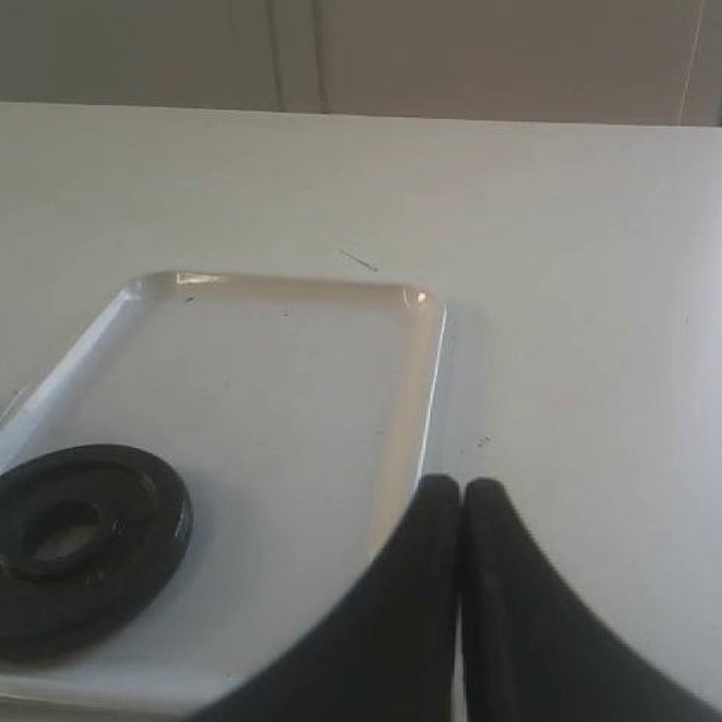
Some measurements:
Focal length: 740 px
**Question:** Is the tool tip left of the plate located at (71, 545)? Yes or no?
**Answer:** no

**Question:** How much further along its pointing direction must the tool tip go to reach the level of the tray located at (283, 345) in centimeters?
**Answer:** approx. 28.0 cm

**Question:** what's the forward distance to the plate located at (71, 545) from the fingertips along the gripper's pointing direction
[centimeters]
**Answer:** approx. 15.2 cm

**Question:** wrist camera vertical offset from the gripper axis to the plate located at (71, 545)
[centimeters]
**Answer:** down 11.4 cm

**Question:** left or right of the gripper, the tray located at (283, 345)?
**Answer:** left

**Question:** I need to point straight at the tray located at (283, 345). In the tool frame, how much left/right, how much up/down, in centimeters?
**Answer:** left 9.5 cm and down 7.9 cm

